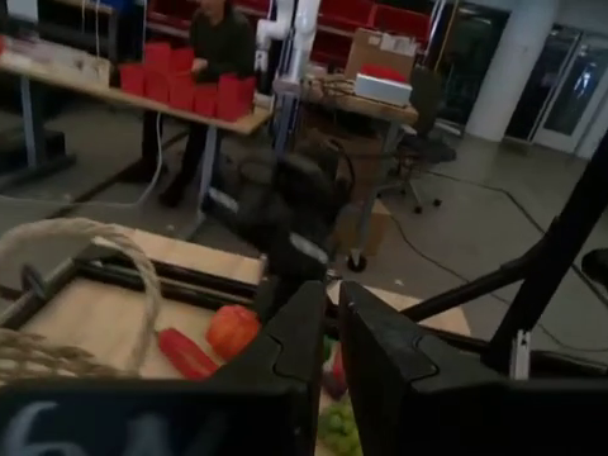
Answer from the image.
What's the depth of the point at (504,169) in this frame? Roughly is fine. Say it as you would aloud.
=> five hundred twenty-five centimetres
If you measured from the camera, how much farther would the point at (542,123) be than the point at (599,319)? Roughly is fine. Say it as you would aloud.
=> three hundred three centimetres
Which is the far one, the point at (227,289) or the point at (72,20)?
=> the point at (72,20)
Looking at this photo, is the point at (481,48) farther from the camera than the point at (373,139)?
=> yes
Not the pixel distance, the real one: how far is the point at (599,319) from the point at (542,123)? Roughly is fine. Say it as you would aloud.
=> three hundred ninety-one centimetres
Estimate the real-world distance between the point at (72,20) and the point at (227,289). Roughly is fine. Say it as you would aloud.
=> four hundred sixty-three centimetres
